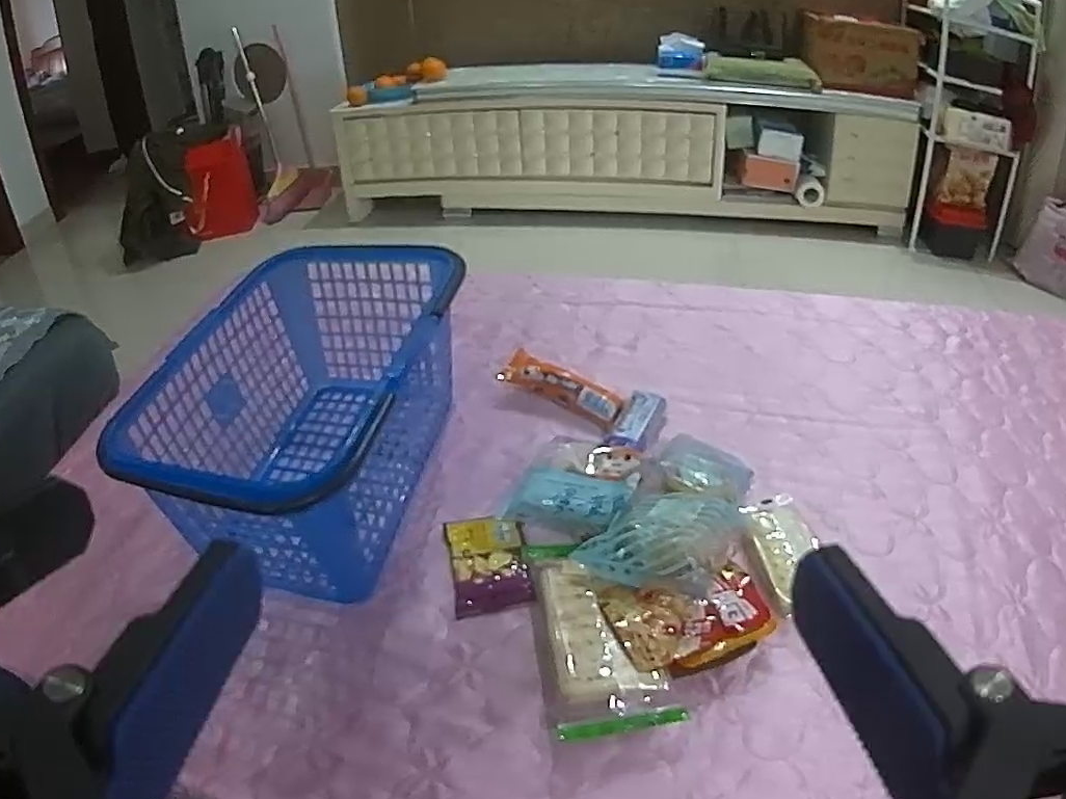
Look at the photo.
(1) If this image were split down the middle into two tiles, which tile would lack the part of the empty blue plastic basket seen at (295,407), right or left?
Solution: right
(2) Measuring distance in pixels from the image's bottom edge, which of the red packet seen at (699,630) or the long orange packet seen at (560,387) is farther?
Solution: the long orange packet
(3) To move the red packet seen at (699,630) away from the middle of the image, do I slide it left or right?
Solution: right
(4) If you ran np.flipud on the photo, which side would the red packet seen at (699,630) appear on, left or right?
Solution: right
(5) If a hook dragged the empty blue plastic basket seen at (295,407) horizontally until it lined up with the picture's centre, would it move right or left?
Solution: right
